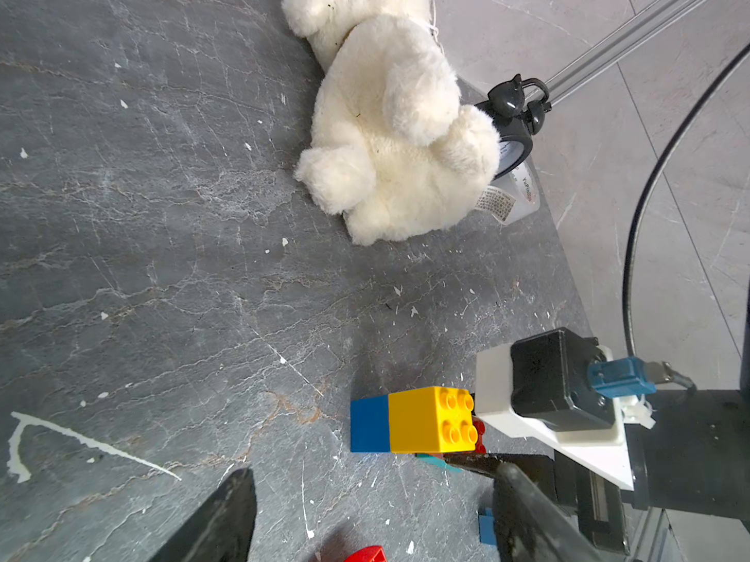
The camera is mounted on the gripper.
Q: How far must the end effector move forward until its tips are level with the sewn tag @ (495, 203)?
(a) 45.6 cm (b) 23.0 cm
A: b
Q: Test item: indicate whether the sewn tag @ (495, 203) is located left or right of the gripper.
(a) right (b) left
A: a
